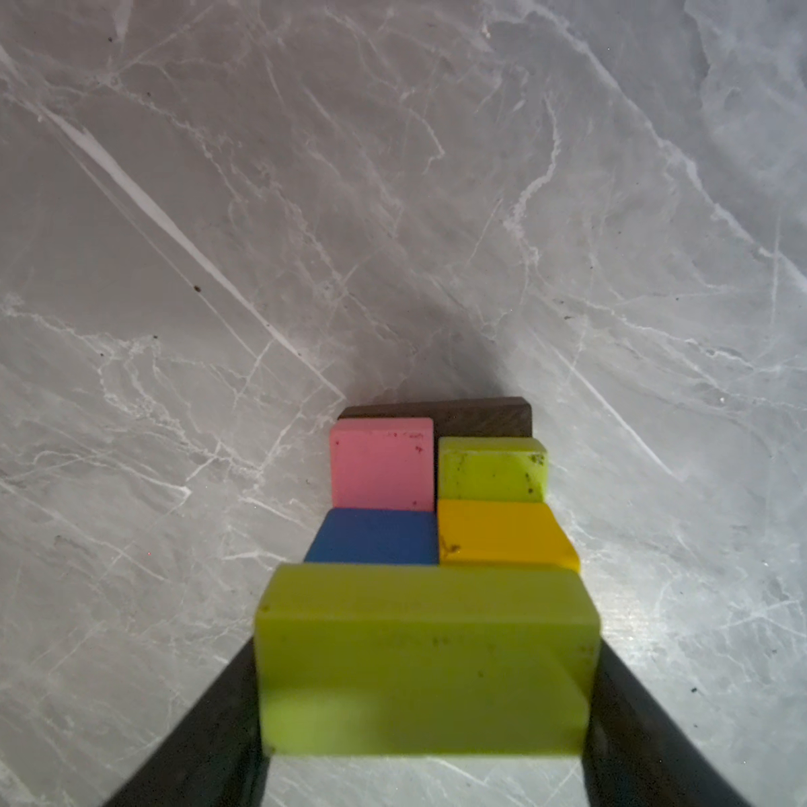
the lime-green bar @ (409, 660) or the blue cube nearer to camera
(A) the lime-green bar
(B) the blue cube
A
